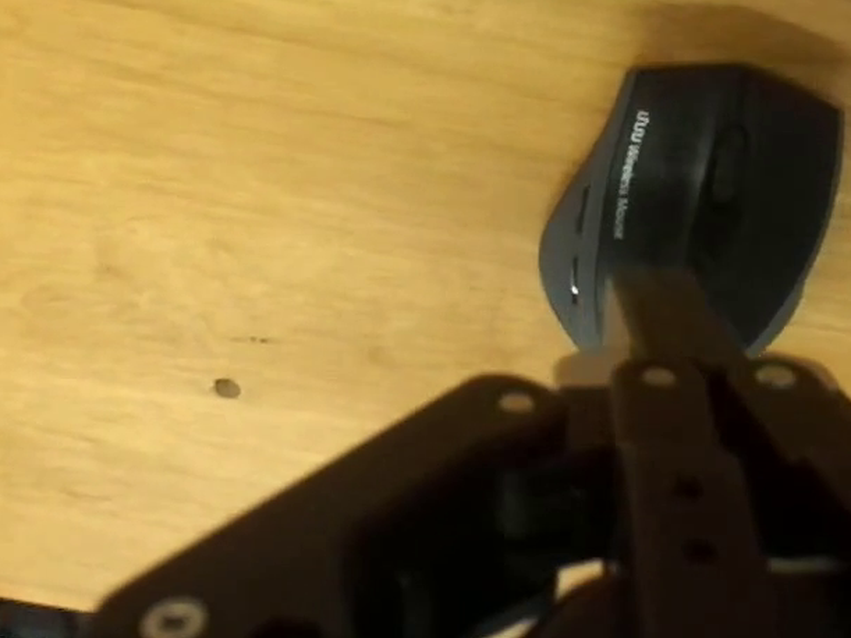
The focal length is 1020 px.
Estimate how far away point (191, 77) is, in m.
0.260
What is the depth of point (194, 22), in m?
0.251
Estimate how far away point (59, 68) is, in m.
0.262
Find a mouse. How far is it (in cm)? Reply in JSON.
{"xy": [782, 184], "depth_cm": 22.8}
